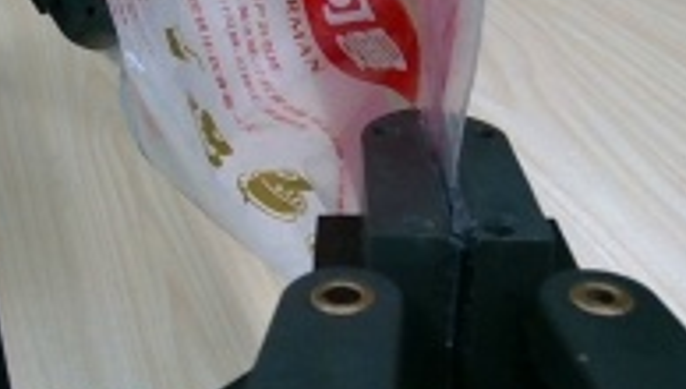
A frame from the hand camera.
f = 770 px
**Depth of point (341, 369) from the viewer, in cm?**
6.4cm

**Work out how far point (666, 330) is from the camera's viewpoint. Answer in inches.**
2.7in

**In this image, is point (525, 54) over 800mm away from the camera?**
no

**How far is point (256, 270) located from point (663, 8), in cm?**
24.2cm

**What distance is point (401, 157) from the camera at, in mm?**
100mm

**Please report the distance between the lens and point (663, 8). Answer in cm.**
37.9cm

